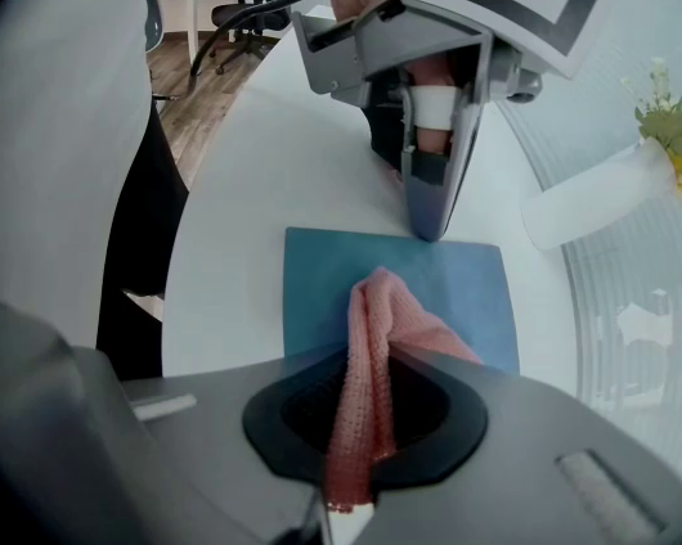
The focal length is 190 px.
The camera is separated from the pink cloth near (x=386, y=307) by 10.3 cm.
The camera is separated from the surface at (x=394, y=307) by 11.1 cm.
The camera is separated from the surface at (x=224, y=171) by 12.1 cm.
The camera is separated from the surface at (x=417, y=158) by 8.9 cm.
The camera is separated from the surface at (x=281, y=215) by 12.7 cm.
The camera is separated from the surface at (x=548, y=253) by 24.5 cm.
